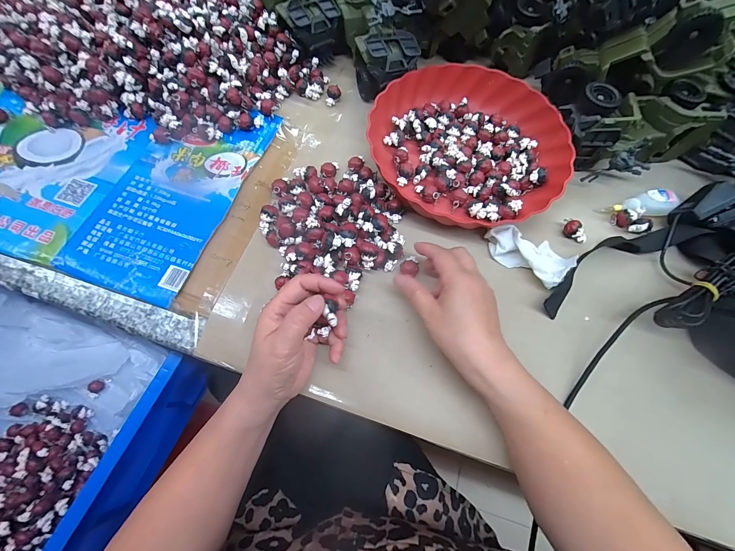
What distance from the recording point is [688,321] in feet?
0.992

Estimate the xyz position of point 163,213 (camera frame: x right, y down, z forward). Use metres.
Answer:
(-0.241, -0.073, 0.370)

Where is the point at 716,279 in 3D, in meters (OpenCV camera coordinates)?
(0.349, 0.004, 0.313)

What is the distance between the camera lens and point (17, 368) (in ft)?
1.702

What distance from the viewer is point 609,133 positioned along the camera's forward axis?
370 mm

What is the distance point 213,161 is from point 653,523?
0.558 meters

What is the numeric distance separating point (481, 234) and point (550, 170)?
0.407 feet

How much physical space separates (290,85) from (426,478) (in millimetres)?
533

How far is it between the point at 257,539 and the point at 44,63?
63.7 cm

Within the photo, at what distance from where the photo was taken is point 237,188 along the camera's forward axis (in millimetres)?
388

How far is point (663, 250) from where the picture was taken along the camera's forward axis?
369 millimetres

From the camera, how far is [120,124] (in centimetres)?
42.0

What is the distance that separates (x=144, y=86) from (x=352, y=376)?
455 millimetres

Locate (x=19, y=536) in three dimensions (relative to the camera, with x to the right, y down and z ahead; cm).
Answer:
(-47.4, 35.6, 42.7)

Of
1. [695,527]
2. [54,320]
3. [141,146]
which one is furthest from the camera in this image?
[54,320]

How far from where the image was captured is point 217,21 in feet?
1.447

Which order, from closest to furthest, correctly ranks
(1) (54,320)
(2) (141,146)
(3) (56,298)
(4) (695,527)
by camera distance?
(4) (695,527) < (3) (56,298) < (2) (141,146) < (1) (54,320)

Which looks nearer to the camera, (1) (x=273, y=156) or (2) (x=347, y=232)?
(2) (x=347, y=232)

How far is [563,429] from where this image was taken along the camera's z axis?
0.252 meters

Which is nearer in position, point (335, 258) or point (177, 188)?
point (335, 258)

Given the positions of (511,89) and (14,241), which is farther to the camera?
(511,89)

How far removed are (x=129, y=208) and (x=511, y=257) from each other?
453 millimetres

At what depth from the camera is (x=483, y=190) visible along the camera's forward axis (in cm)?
38.6
